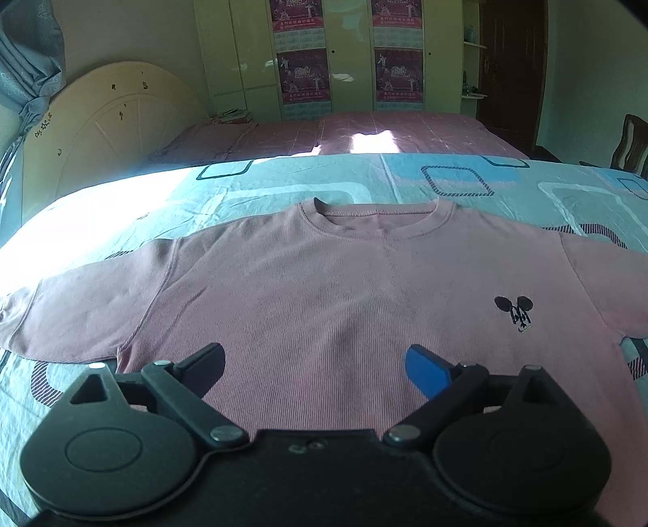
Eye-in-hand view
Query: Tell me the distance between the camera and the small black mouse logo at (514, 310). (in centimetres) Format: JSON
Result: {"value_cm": 25.0}
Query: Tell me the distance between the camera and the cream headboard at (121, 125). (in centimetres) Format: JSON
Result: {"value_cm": 113.5}
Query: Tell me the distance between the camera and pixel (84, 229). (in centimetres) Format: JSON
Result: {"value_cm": 45.8}
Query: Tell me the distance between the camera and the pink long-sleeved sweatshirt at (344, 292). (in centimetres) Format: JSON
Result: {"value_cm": 28.9}
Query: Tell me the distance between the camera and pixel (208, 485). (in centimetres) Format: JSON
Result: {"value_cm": 4.3}
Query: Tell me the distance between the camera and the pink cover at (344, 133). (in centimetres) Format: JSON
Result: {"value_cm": 137.1}
